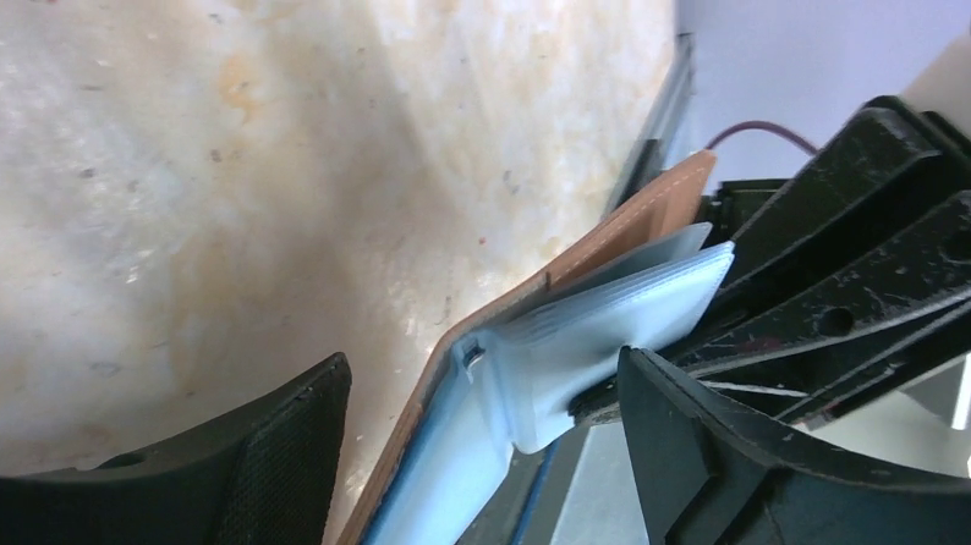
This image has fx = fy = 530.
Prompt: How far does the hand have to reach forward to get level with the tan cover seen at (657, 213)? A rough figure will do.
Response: 22 mm ahead.

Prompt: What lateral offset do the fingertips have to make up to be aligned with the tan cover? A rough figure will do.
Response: Something like 43 mm right.

